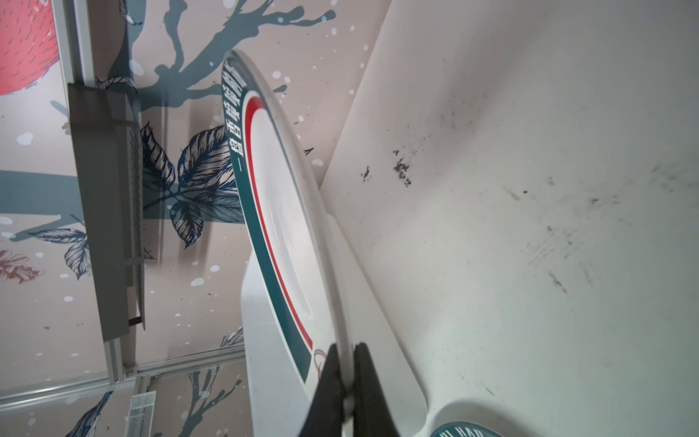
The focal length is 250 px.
Input: camera to point (164,405) distance pls
(Unit: cm) Reply in plain English.
Output: The depth of point (164,405) is 73.7 cm.
Input: Which is the more distant of point (530,155) and point (203,167)? Reply in plain English.
Output: Comparing point (530,155) with point (203,167), the object at greater depth is point (203,167).
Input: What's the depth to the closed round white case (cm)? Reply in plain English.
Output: No closed round white case in view, so I can't say.
Input: Range to the red-ringed white plate (cm)? Reply in plain English.
Output: The z-distance from the camera to the red-ringed white plate is 17.8 cm.
